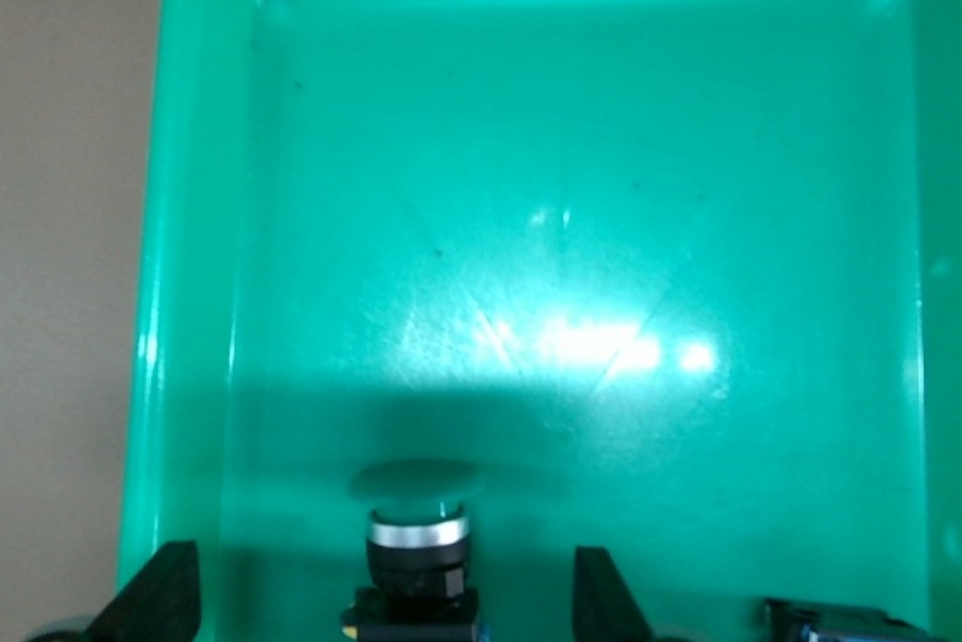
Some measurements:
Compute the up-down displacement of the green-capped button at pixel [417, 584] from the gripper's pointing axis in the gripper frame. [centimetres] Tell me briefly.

Just 0.8 centimetres down.

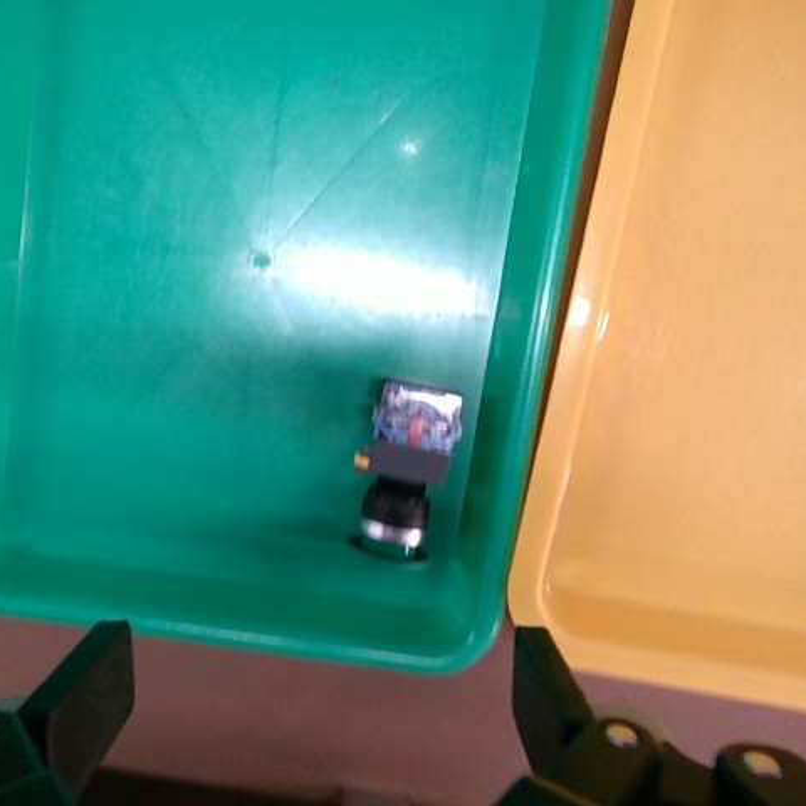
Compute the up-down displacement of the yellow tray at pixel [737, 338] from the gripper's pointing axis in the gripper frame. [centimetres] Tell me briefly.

Just 7.5 centimetres up.

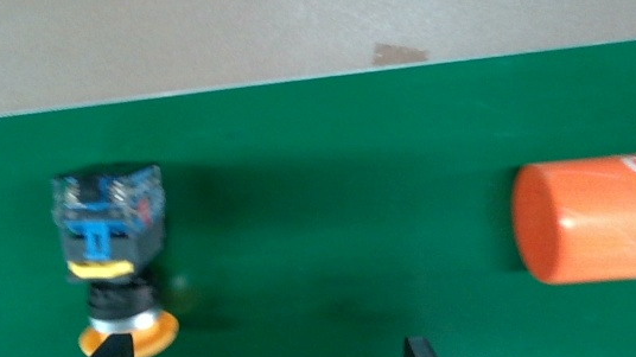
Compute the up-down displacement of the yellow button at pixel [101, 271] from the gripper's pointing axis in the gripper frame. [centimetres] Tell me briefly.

Just 2.6 centimetres up.

